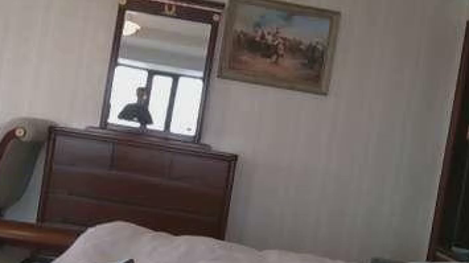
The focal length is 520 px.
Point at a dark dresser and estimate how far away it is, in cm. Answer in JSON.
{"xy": [105, 176], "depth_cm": 317.2}
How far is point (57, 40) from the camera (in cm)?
359.2
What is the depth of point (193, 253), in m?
1.45
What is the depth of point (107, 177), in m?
3.17
